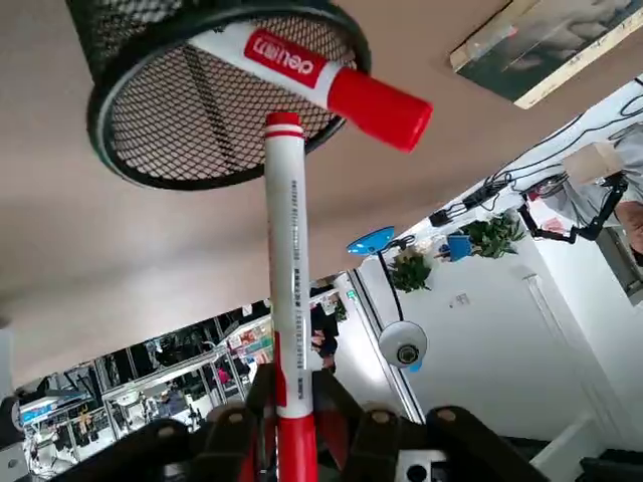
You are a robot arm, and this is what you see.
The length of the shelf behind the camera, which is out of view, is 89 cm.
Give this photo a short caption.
Gripper holding a marker beside a mesh cup
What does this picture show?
A tilted view from a gripper holding a red and white marker near a black mesh cup with another red marker in it, with a cluttered indoor workspace in the background.
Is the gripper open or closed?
The gripper is closed around a marker.
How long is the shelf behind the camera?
The shelf behind the camera is 89 cm long.
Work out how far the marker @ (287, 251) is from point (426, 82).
~298 mm
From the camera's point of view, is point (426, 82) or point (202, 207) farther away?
point (202, 207)
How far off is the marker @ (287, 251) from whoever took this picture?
~134 mm
